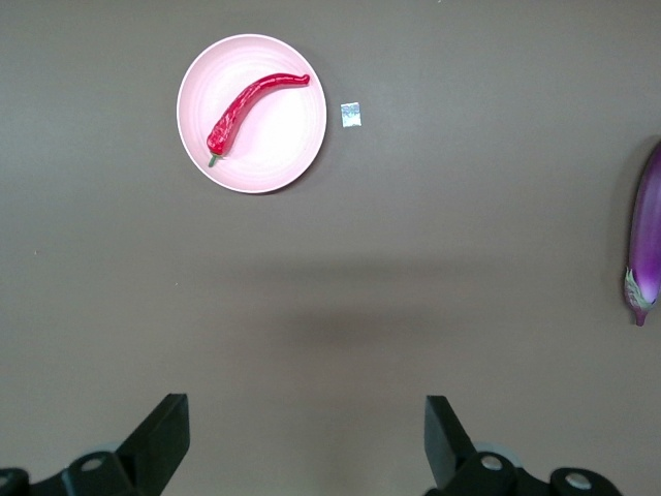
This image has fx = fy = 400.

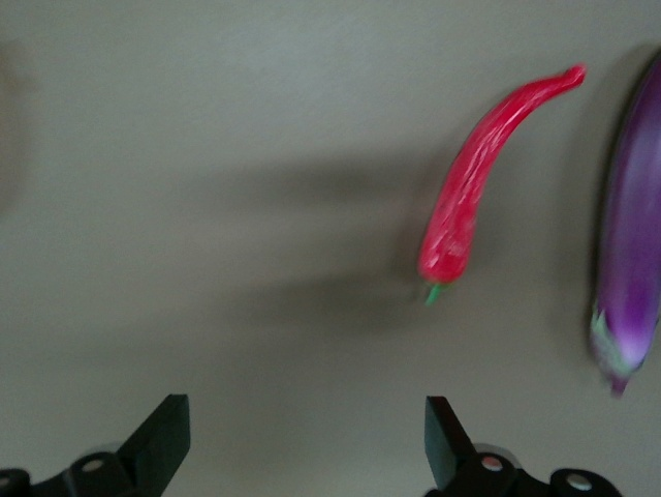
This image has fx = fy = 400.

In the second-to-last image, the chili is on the left.
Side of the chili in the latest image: right.
